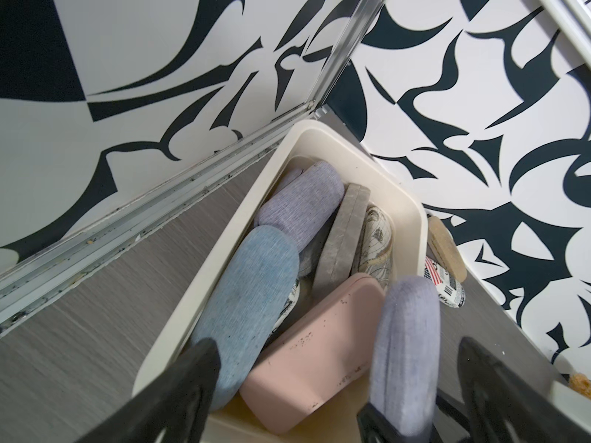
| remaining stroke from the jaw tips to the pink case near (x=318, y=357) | 8 cm |
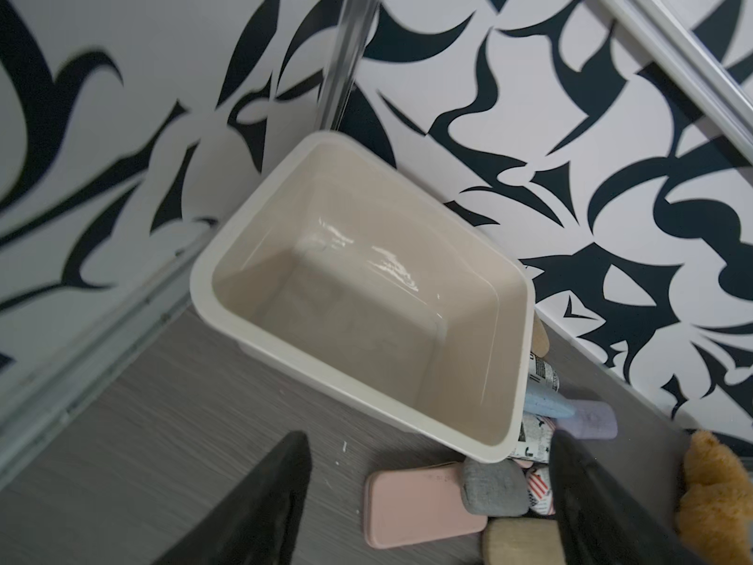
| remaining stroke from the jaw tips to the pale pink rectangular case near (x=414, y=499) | 16 cm |
